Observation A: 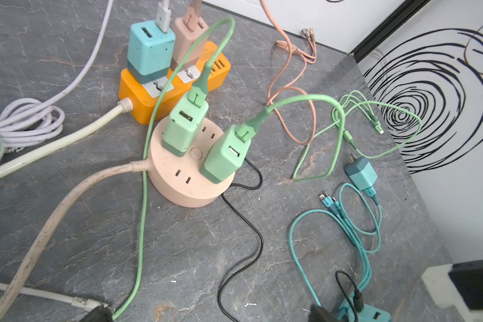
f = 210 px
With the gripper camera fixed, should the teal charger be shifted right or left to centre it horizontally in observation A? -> Right.
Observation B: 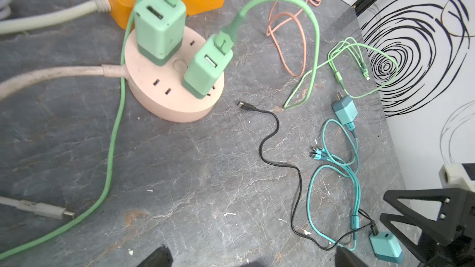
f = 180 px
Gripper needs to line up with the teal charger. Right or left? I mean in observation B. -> Right.
